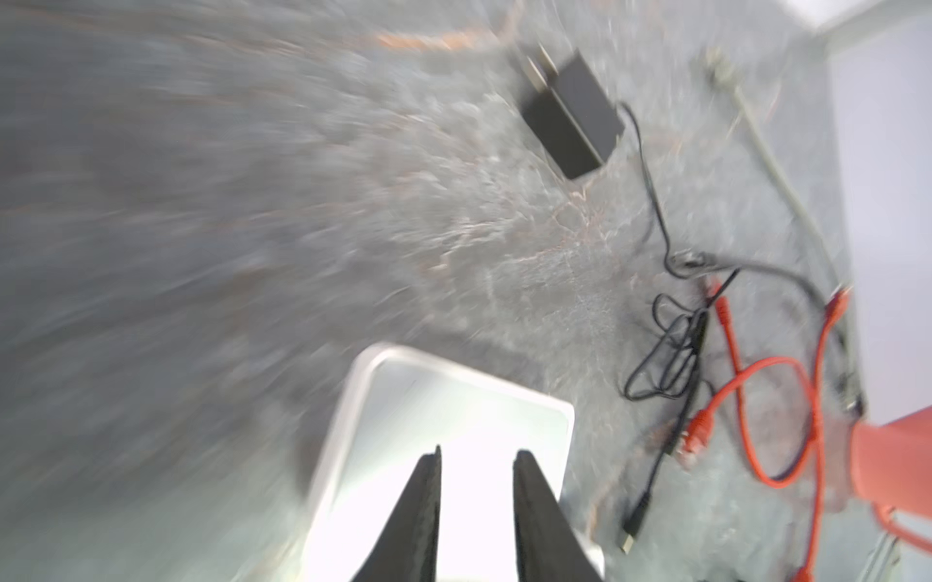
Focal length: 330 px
how much do we translate the arm in the plane at right angles to the fingers to target the black adapter at <571, 116>
Answer in a sentence. Answer: Before approaching the black adapter at <571, 116>, the arm must first move 5.3 centimetres right and 8.5 centimetres up.
